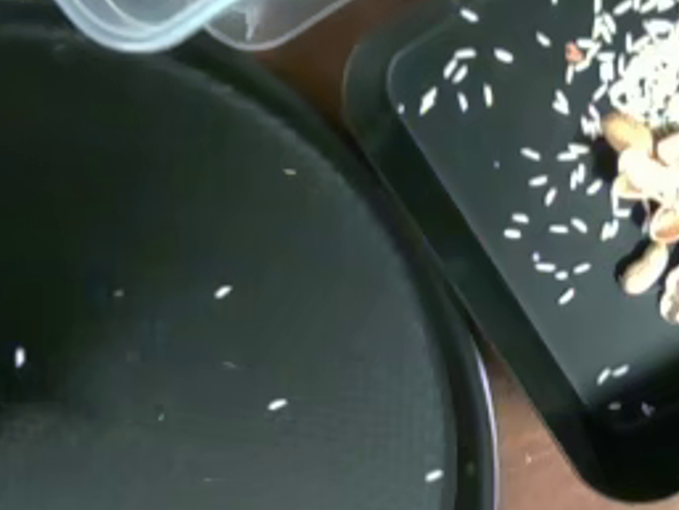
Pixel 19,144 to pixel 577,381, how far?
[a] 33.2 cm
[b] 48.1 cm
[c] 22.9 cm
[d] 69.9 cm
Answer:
c
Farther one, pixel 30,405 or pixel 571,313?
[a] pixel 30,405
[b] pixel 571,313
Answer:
a
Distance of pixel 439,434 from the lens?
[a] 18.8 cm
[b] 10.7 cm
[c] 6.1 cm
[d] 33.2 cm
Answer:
d
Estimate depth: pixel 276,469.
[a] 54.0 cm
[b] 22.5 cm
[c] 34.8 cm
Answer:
c
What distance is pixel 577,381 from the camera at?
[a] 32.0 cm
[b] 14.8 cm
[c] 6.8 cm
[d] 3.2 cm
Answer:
a
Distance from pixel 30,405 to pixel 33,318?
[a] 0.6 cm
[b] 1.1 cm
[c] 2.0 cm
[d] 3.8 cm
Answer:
d
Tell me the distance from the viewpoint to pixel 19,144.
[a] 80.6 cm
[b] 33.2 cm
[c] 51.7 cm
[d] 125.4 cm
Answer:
b
